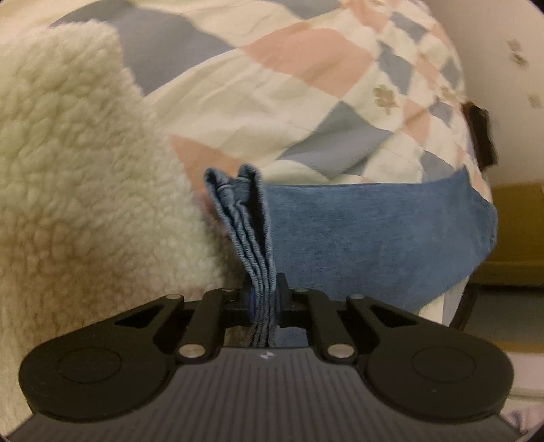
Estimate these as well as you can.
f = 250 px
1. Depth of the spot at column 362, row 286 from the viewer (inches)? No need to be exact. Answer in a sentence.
The depth of the spot at column 362, row 286 is 10 inches.
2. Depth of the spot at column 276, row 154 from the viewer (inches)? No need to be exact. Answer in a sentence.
The depth of the spot at column 276, row 154 is 9 inches.
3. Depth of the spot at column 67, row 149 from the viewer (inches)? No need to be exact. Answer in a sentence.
The depth of the spot at column 67, row 149 is 3 inches.
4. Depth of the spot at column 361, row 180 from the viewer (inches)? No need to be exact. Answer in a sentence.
The depth of the spot at column 361, row 180 is 11 inches.
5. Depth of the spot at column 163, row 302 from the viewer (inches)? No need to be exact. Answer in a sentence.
The depth of the spot at column 163, row 302 is 3 inches.
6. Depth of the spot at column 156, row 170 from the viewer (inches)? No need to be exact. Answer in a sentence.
The depth of the spot at column 156, row 170 is 5 inches.
